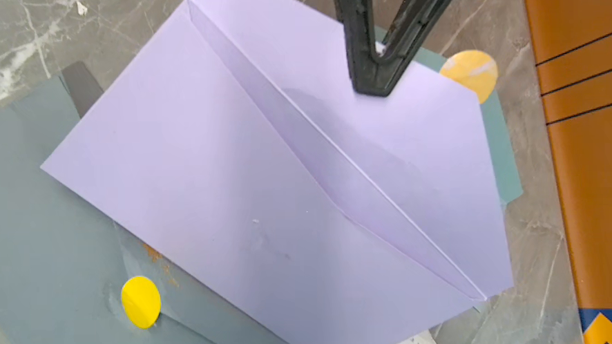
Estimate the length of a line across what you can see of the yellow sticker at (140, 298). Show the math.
True size: about 2.7 cm
Edge pixels: (131, 278), (152, 325)
Apparent size = sqrt((152 - 131)^2 + (325 - 278)^2) = 51 px
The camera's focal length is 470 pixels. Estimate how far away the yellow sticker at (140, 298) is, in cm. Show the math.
Distance from the camera = focal length * true size / apparent size = 470 * 2.7 / 51 = 24.9 cm
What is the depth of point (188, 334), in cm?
26.5
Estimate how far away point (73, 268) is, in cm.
24.0
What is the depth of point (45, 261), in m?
0.234
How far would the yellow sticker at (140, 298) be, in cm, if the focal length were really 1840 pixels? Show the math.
Distance from the camera = focal length * true size / apparent size = 1840 * 2.7 / 51 = 97.4 cm
